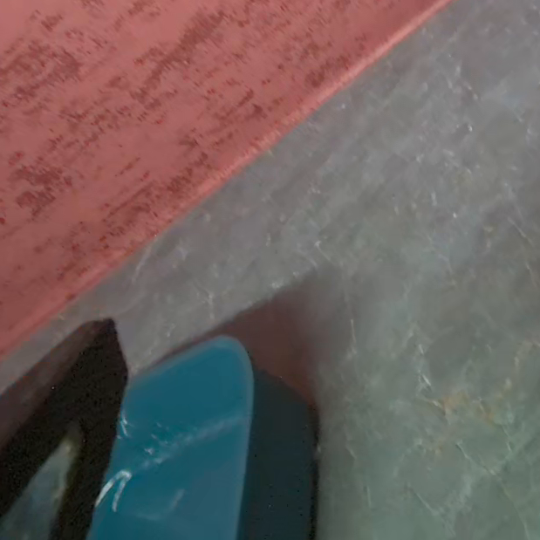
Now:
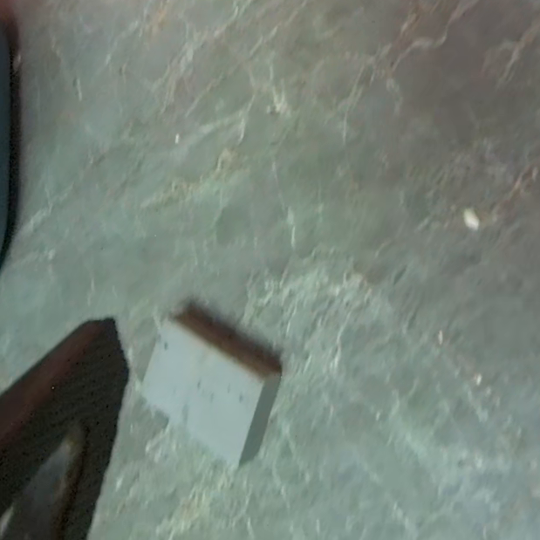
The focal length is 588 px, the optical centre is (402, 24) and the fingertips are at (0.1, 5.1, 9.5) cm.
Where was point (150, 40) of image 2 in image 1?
[432, 462]
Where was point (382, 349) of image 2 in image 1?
out of view
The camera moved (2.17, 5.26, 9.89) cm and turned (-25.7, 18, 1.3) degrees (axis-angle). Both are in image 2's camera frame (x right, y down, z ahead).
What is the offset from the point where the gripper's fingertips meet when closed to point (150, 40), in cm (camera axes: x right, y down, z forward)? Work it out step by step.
Match in image 1: (432, 462)
Lens distortion: small
Without the rotation = (432, 462) rotated by (25.7, -18, -1.3) degrees = (258, 145)
Parallax in x = 258 - 150 = 108 px
Pixels from centre = 258 - 402 = -144 px
Depth = (focal length · move right - pixels from centre · move ahead) / parallax = (588 · 2.17 - (-144) · 9.89) / 108 = (1275.96 - (-1424.16)) / 108 = 2700.12 / 108 = 25.0 cm
Right of the camera = (x - centre x) · depth / focal length = (150 - 402) · 25.0 / 588 = -10.7 cm
Down from the camera = (y - centre y) · depth / focal length = (40 - 24) · 25.0 / 588 = 0.7 cm
Offset = (right, down, depth) - fingertips = (-10.7, 0.7, 25.0) - (0.1, 5.1, 9.5) = (-10.8, -4.4, 15.5) cm
Between the fingers? no
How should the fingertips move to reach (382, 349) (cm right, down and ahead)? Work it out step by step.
Match in image 1: out of view, so can't triangulate
Depth by eye ≈ 17.8 cm
Right of the camera ≈ -0.6 cm
Down from the camera ≈ 9.2 cm
Offset = (right, down, depth) - fingertips = (-0.6, 9.2, 17.8) - (0.1, 5.1, 9.5) = (-0.7, 4.1, 8.3) cm
Between the fingers? no
